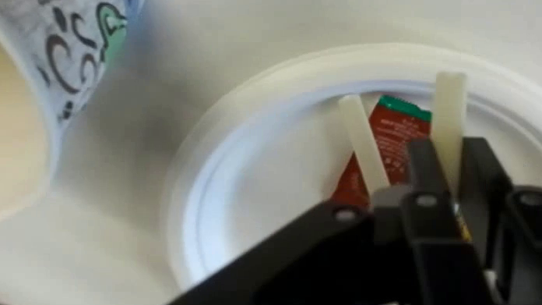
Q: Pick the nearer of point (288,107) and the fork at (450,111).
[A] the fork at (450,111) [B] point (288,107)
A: [A] the fork at (450,111)
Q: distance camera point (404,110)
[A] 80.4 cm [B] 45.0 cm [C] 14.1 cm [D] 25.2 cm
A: [D] 25.2 cm
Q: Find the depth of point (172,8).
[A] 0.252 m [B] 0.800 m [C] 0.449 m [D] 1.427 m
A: [A] 0.252 m
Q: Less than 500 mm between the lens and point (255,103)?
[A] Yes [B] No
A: [A] Yes
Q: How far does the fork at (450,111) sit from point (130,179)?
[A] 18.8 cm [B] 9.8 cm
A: [A] 18.8 cm
